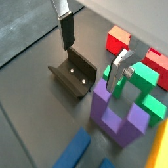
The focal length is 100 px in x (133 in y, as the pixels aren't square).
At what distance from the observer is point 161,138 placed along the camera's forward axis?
0.22 meters

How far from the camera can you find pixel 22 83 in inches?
12.78

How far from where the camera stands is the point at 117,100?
300 mm

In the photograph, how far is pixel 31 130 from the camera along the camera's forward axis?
0.26 metres

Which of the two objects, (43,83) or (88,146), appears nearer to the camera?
(88,146)

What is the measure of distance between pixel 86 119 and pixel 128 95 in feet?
0.46

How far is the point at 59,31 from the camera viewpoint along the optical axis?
443 mm

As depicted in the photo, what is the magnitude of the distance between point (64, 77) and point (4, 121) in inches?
7.12

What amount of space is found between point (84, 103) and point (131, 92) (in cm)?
14.6

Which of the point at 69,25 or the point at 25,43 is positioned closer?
the point at 69,25

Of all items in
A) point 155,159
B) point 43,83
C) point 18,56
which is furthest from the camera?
point 18,56

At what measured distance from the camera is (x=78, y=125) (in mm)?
268

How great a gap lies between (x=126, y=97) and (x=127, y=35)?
16.2 centimetres

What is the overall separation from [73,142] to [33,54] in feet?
0.95

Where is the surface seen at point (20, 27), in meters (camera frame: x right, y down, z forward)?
(-0.232, -0.159, 0.379)

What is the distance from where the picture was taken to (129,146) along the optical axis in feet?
0.81

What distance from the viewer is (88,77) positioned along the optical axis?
0.33 metres

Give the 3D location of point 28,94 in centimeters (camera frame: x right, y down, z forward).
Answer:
(-16.4, 2.5, 30.7)

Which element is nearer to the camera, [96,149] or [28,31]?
[96,149]

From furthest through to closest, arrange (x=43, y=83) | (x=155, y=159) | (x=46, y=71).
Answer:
(x=46, y=71) → (x=43, y=83) → (x=155, y=159)

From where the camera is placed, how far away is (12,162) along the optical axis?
21.6 centimetres

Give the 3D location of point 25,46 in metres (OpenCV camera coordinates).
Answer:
(-0.217, -0.106, 0.388)

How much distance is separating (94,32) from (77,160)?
373 millimetres
